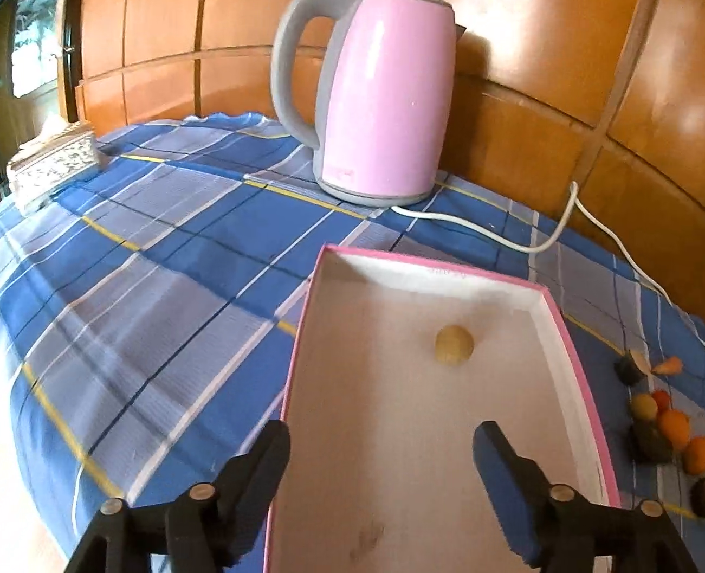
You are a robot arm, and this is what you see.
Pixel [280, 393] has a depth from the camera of 19 cm.
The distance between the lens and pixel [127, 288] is 24 cm.
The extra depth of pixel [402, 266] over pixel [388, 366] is 4 cm.
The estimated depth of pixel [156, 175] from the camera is 41 cm.
